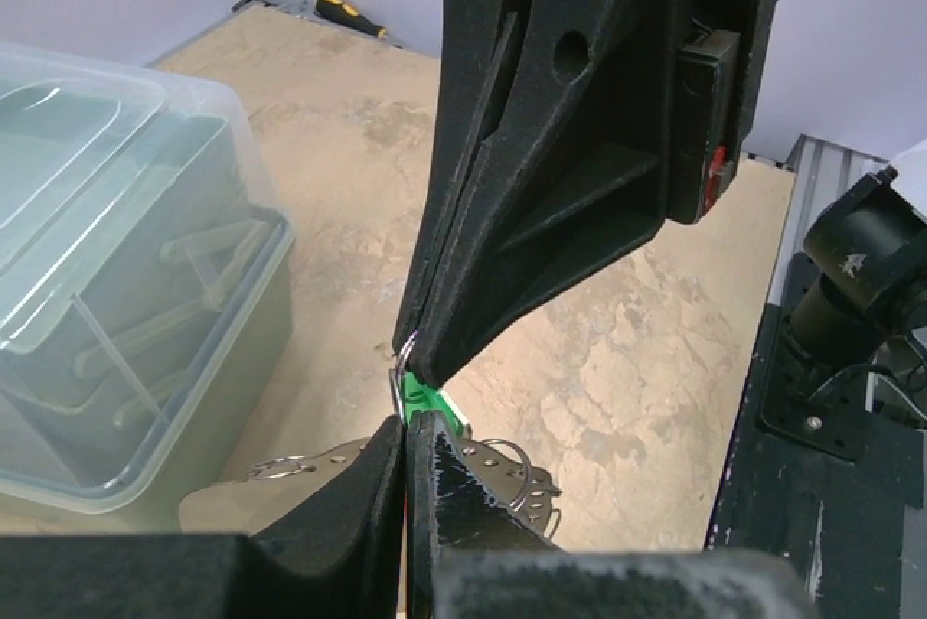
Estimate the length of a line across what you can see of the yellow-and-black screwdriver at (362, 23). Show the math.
Physical size ≈ 10.5 cm
Edge pixels: (318, 1), (386, 35)
Apparent size = √((386 - 318)² + (35 - 1)²) = 76 px
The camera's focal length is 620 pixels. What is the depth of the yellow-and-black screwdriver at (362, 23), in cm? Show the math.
Depth = focal length × physical size / apparent size = 620 × 10.5 / 76 = 85.7 cm
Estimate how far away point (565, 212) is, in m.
0.14
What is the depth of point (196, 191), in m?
0.32
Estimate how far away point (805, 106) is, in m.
0.66
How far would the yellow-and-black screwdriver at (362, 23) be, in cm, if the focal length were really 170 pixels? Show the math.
Depth = focal length × physical size / apparent size = 170 × 10.5 / 76 = 23.5 cm
